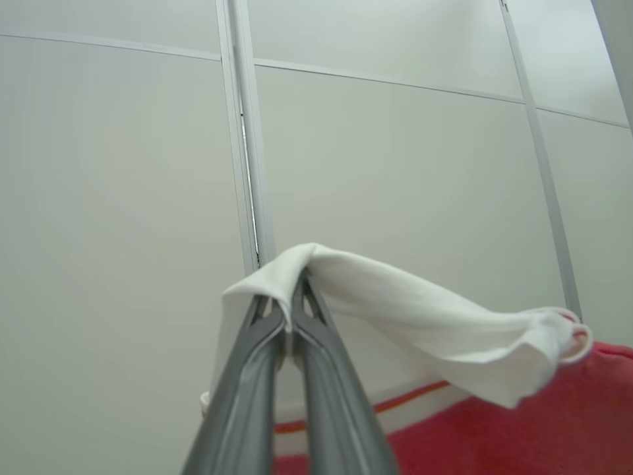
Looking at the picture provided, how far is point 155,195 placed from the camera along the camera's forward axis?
62.2cm

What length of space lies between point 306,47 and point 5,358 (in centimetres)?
91.5

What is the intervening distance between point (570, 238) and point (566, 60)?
0.727 m

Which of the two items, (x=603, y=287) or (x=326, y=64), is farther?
(x=603, y=287)

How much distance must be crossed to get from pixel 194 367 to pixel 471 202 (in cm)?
85.9

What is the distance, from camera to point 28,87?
0.562 metres

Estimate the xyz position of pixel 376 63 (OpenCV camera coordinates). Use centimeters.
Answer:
(16.7, -48.6, 92.7)

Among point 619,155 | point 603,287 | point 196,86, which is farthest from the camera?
point 619,155

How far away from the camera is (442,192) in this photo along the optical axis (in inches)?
36.97

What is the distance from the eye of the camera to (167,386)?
0.558 metres

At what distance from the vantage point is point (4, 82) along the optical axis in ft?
1.790

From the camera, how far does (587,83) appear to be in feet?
4.334

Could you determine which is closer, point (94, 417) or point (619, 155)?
point (94, 417)

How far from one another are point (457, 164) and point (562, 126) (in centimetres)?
54.0

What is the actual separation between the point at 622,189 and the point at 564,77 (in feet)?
1.588

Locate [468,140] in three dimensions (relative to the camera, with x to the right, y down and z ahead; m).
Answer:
(0.459, -0.292, 1.017)

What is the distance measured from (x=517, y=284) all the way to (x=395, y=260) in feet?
1.467

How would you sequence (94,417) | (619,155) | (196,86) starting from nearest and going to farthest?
1. (94,417)
2. (196,86)
3. (619,155)

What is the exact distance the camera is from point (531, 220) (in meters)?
1.065

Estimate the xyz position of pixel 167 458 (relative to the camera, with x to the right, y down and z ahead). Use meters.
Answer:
(-0.264, 0.394, 0.531)

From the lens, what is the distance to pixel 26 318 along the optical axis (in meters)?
0.486

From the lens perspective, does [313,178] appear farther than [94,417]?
Yes

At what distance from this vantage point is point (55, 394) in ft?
1.577
